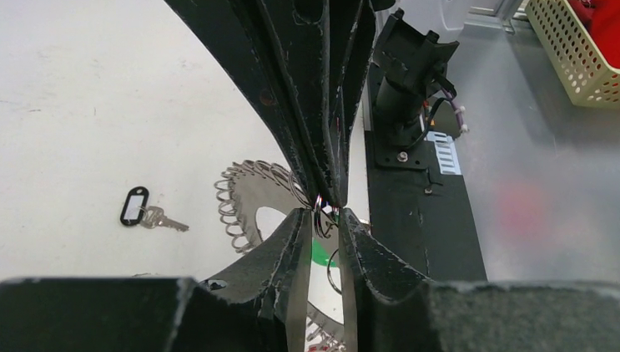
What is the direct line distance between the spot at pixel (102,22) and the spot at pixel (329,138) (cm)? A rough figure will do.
My estimate is 58 cm.
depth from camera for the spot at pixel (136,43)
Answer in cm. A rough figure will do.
It's roughly 53 cm from the lens.
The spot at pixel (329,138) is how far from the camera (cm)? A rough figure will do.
It's 12 cm away.
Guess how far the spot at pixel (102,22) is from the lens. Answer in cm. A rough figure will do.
55 cm from the camera.
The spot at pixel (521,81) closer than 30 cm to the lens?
nope
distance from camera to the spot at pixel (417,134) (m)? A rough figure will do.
Roughly 0.48 m.
